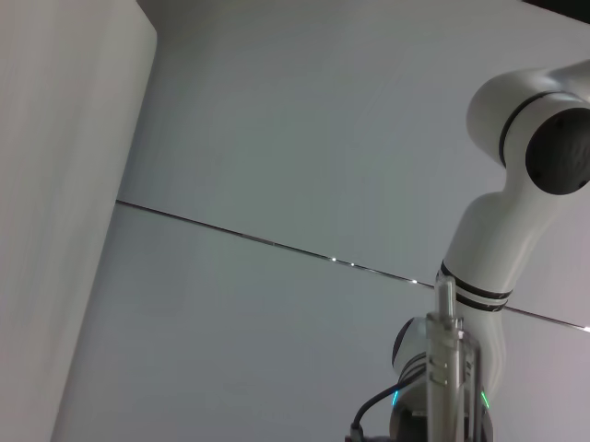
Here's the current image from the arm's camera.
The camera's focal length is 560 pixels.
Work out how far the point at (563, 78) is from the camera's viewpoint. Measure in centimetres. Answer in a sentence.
The estimated depth of the point at (563, 78) from the camera is 39.3 cm.

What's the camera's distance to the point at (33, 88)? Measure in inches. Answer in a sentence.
The range from the camera to the point at (33, 88) is 14.3 in.

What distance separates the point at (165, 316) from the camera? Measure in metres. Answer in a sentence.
The depth of the point at (165, 316) is 0.747 m.

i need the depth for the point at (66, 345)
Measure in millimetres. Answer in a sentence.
The camera sees the point at (66, 345) at a depth of 679 mm.

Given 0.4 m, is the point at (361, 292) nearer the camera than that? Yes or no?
no

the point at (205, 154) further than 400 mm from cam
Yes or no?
yes

